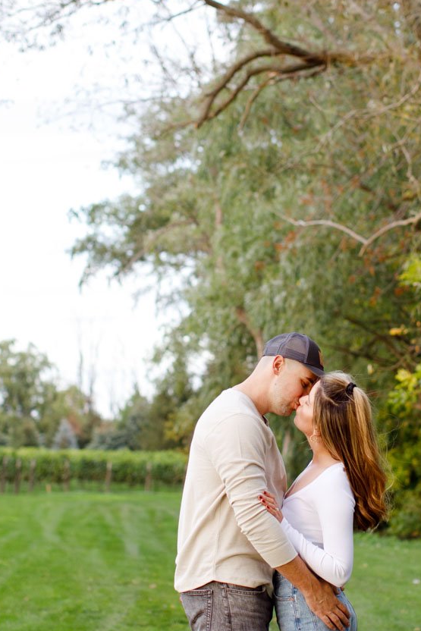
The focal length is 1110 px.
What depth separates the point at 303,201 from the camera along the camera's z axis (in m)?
14.6

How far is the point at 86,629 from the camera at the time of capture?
873 centimetres

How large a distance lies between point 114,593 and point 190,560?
7.65 metres

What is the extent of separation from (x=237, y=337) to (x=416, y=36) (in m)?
9.51

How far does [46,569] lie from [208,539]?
31.6ft

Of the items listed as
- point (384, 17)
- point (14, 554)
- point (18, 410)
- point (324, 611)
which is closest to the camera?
point (324, 611)

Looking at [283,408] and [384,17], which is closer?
[283,408]

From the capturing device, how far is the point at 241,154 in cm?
1693

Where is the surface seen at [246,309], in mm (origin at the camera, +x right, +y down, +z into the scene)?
(606, -110, 18427)

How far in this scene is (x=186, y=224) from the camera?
71.6ft

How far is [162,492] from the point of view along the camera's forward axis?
42485 millimetres

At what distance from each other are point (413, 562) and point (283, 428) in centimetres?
469

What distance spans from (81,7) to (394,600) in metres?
6.83

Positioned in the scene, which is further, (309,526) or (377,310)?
(377,310)

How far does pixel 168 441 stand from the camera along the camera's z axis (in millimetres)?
45097

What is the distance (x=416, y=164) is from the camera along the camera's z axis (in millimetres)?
14751

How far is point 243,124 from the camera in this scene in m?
14.3

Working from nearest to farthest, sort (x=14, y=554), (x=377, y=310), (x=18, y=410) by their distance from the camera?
(x=14, y=554)
(x=377, y=310)
(x=18, y=410)

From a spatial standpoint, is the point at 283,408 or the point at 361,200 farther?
the point at 361,200

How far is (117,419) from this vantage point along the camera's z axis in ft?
186

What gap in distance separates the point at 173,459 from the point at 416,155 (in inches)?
1229

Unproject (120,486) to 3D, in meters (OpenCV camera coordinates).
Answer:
(-3.56, 6.77, 44.62)

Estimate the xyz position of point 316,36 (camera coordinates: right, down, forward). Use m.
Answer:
(1.35, -3.55, 13.93)
